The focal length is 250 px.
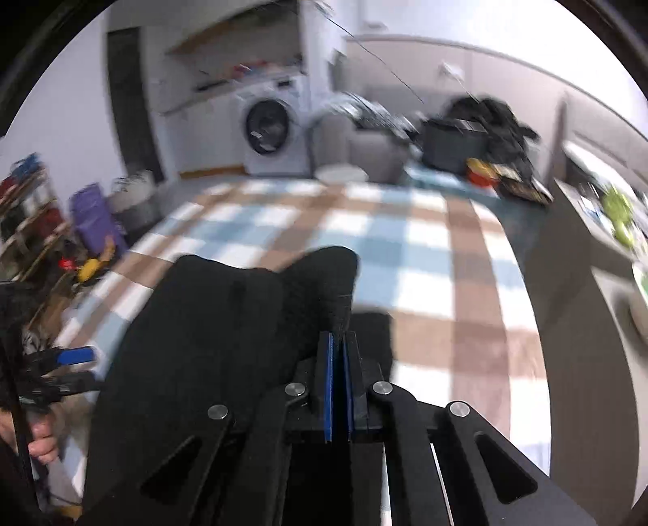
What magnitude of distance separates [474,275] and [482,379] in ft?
0.512

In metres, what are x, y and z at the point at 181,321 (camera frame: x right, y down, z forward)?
(-0.146, 0.040, 0.206)

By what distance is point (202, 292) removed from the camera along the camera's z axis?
0.231 meters

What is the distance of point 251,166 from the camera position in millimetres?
2039

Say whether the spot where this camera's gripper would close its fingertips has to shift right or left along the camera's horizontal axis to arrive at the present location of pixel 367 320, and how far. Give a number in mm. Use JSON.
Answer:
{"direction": "right", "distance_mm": 32}

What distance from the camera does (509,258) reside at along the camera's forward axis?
0.326 m

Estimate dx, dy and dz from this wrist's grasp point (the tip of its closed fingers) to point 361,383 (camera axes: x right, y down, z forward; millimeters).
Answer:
(8, -1, -50)

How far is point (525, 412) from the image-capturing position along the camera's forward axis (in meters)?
0.159

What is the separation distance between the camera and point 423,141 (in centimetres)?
92.1

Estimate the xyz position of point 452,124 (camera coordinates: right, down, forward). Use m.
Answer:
(0.482, -0.625, 0.782)

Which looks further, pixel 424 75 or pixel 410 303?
pixel 424 75

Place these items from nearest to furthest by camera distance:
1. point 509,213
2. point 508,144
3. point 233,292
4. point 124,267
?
point 233,292
point 124,267
point 509,213
point 508,144

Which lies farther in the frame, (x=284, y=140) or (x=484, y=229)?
(x=284, y=140)

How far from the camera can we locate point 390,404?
69 mm

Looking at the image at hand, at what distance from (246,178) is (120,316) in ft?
7.002

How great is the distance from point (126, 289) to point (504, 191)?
3.816 ft

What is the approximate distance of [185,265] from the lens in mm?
257

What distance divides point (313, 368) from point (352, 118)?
5.773 feet

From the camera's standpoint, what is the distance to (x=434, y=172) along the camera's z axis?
2.924ft

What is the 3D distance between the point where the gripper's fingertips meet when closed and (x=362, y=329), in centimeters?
10.1

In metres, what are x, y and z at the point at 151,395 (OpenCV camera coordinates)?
(-0.154, 0.099, 0.152)

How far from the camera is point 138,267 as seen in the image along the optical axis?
0.365 metres

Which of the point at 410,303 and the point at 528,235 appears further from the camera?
the point at 528,235

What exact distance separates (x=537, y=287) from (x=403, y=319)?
2.399 ft

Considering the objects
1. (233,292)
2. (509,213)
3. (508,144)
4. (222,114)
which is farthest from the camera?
(222,114)

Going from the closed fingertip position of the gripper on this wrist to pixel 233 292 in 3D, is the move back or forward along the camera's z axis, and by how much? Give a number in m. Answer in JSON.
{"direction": "forward", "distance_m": 0.105}

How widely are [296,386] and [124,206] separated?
173.5cm
